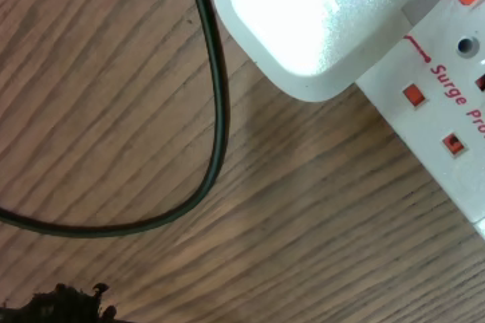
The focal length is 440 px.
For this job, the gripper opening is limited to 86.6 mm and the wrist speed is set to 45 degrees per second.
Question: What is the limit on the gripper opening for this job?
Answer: The gripper opening is limited to 86.6 mm.

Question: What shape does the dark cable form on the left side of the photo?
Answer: The cable forms a curve that bends from the top edge round to the left edge.

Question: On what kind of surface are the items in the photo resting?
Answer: They are resting on a brown surface with a wood-grain pattern.

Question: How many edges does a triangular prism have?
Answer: Nine edges

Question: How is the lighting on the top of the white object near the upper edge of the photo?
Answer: Bright, with a glare

Question: TCP to the charger at (311, 7), side/vertical/depth components in cm?
Answer: That's 0.1 cm to the right, 5.9 cm up and 4.6 cm forward.

